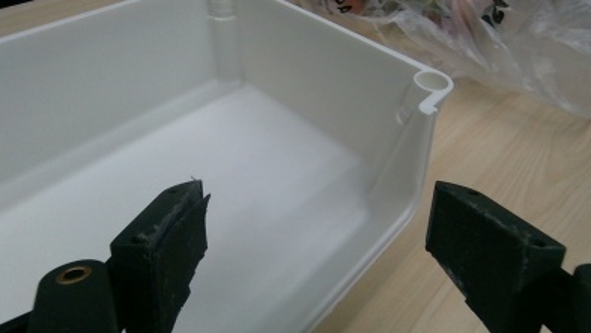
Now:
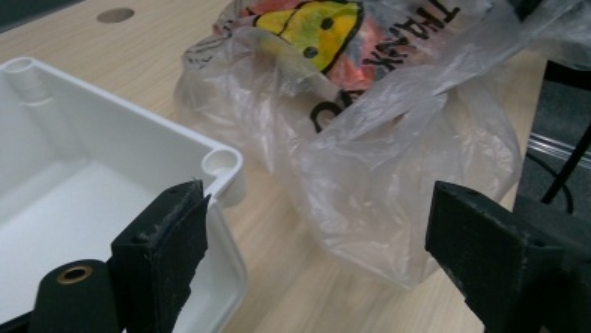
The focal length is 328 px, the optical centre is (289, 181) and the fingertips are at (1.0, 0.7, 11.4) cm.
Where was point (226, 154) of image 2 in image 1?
[436, 76]
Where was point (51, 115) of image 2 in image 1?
[229, 33]
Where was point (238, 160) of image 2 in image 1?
[449, 83]
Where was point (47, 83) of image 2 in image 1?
[236, 1]
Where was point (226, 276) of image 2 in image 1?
[399, 194]
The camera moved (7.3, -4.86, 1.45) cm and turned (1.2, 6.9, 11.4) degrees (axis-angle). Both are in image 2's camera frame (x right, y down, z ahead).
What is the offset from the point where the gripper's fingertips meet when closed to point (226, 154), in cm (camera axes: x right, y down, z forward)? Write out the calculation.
Same point in image 1: (436, 76)
Lens distortion: small
Without the rotation = (436, 76) rotated by (-1.2, -6.9, -11.4) degrees = (369, 66)
Parallax in x = 369 - 226 = 143 px
Pixels from centre = 369 - 289 = 80 px
Depth = (focal length * move right - pixels from centre * move ahead) / parallax = (328 * 7.3 - 80 * 1.45) / 143 = (2394.4 - 116) / 143 = 2278.4 / 143 = 15.9 cm
Right of the camera = (x - centre x) * depth / focal length = (226 - 289) * 15.9 / 328 = -3.1 cm
Down from the camera = (y - centre y) * depth / focal length = (154 - 181) * 15.9 / 328 = -1.3 cm
Offset = (right, down, depth) - fingertips = (-3.1, -1.3, 15.9) - (1.0, 0.7, 11.4) = (-4.1, -2.0, 4.5) cm
If I closed now, would that point be between the fingertips? no
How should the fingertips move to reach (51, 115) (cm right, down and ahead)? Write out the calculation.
Same point in image 1: (229, 33)
Lens distortion: small
Without the rotation = (229, 33) rotated by (-1.2, -6.9, -11.4) degrees = (159, 55)
Parallax in x = 159 - 51 = 108 px
Pixels from centre = 159 - 289 = -130 px
Depth = (focal length * move right - pixels from centre * move ahead) / parallax = (328 * 7.3 - (-130) * 1.45) / 108 = (2394.4 - (-188.5)) / 108 = 2582.9 / 108 = 23.9 cm
Right of the camera: about -17.5 cm
Down from the camera: about -4.9 cm
Offset = (right, down, depth) - fingertips = (-17.5, -4.9, 23.9) - (1.0, 0.7, 11.4) = (-18.5, -5.6, 12.5) cm
If I closed now, would that point be between the fingertips? no
